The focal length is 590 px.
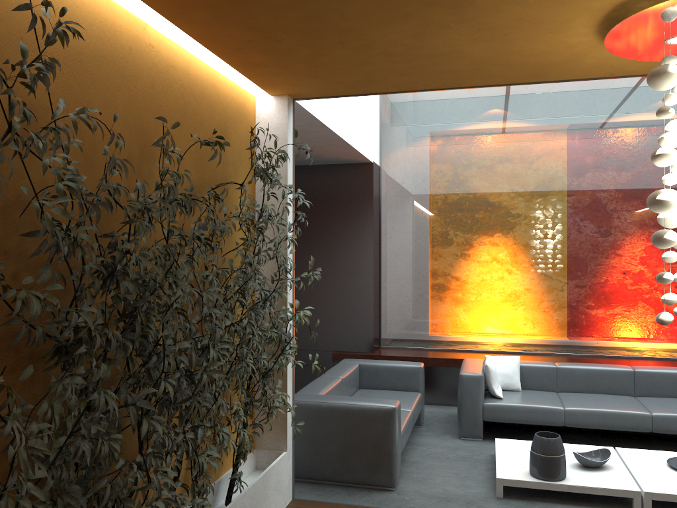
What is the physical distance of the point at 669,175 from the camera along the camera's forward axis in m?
2.94

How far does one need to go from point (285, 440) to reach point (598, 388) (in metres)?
3.62

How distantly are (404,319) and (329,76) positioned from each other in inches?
177

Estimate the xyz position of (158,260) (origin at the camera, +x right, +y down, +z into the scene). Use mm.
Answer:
(-768, 30, 2499)

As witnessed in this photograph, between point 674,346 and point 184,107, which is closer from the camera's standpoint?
point 184,107

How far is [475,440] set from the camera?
5804mm

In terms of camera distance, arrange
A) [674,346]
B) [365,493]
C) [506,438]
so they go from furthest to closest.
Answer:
[674,346] → [506,438] → [365,493]

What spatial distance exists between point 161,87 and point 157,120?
0.62 feet

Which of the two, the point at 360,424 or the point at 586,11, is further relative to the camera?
the point at 360,424

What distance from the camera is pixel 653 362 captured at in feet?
22.1

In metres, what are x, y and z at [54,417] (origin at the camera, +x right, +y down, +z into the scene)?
(-0.84, 0.48, 1.73)

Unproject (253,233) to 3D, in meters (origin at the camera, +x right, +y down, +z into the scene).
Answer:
(-0.62, -0.15, 4.30)

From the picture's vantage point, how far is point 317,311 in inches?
297

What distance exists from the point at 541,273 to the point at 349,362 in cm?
276

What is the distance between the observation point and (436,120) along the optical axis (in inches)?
301

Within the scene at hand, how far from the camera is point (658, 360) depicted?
692 cm

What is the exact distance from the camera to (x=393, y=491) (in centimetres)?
455

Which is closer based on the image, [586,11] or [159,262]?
[159,262]

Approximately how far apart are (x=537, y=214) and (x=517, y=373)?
84.9 inches

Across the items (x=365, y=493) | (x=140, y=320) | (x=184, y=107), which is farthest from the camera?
(x=365, y=493)

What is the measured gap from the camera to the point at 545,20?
2921 millimetres

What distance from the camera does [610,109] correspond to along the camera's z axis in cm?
712

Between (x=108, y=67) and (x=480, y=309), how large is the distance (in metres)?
5.83
